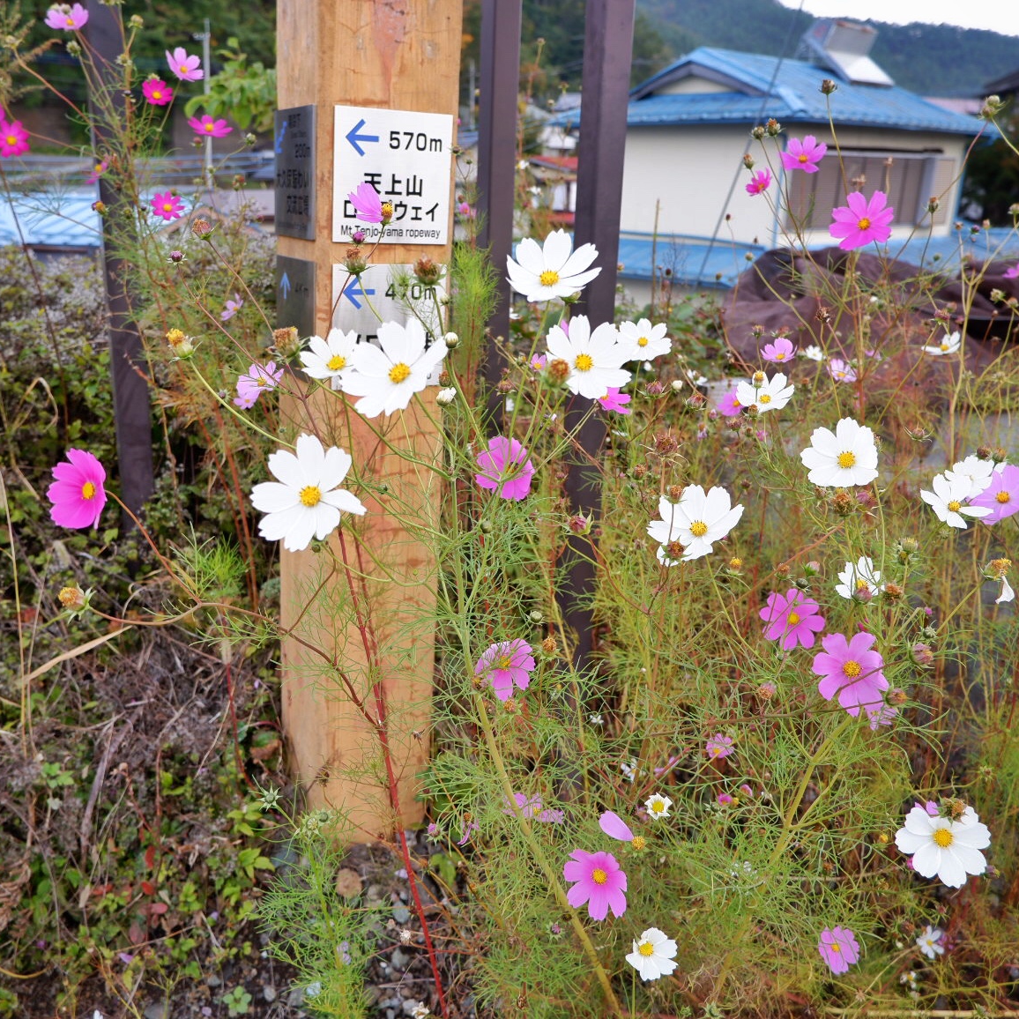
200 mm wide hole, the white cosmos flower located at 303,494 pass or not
Yes.

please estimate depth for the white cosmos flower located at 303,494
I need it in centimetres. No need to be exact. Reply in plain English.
From where the picture was taken, the white cosmos flower located at 303,494 is about 80 cm away.

